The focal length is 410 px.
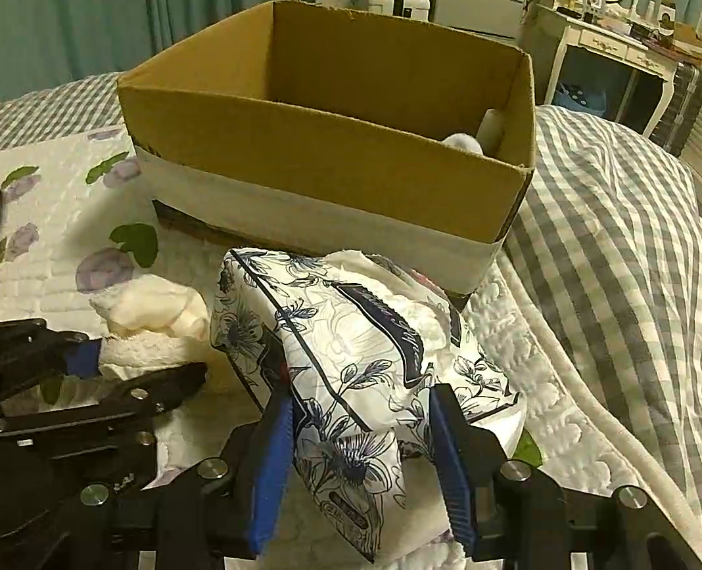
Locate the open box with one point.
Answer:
(325, 130)

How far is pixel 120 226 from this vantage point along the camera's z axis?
0.26 metres

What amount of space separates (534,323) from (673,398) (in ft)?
0.27

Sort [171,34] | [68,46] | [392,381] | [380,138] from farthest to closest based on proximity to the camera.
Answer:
1. [171,34]
2. [68,46]
3. [380,138]
4. [392,381]

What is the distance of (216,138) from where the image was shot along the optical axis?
7.00 inches

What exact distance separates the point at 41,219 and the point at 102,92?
0.26m

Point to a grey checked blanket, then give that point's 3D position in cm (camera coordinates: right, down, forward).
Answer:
[628, 255], at (14.7, -1.6, 17.9)

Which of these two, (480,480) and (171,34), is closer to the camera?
(480,480)

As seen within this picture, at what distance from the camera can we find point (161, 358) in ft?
0.55

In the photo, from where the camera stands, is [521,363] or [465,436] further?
[521,363]

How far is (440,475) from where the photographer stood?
9.4 cm

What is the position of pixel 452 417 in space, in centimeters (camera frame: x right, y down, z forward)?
(2.6, 3.4, 9.7)

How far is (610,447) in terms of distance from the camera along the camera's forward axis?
0.12 meters

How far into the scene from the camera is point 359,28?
0.913 feet

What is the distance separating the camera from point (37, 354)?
0.459 feet

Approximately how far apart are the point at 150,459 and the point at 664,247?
1.100 feet

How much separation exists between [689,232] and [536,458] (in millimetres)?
269

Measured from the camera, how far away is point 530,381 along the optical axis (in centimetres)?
16.0

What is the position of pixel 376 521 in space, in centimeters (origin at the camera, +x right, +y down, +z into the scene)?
(0.7, 6.7, 10.1)
